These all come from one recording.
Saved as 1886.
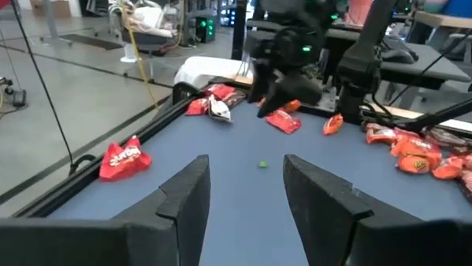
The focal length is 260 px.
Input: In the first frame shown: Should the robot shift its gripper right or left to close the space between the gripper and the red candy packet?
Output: left
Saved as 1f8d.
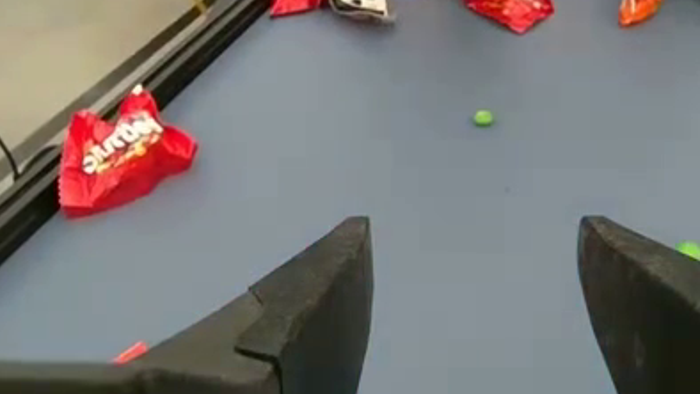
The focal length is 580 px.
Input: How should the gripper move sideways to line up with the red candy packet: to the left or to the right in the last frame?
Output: left
